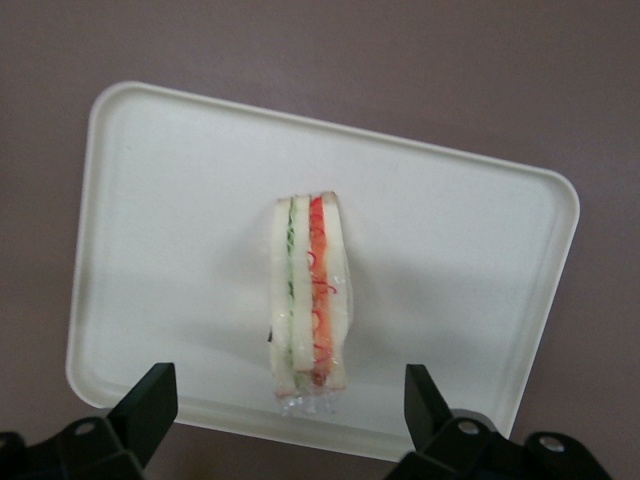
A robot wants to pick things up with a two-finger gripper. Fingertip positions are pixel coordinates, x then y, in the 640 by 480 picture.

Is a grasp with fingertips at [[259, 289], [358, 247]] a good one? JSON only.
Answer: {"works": true}

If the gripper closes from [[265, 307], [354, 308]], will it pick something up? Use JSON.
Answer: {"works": true}

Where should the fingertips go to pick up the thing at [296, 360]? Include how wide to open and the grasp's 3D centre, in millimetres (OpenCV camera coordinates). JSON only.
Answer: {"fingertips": [[259, 310], [361, 309]], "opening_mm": 72, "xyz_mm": [-8, 46, 276]}

